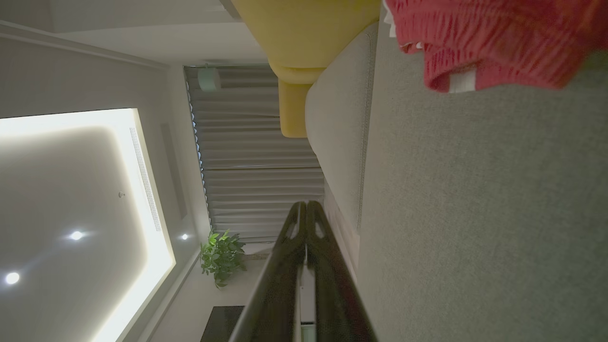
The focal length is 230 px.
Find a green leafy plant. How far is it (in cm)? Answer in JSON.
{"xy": [221, 256], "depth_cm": 346.4}
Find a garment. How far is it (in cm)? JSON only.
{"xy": [489, 42], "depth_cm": 8.8}
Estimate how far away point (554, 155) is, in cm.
10.6
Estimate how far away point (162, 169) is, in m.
3.21
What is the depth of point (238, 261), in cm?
364.2
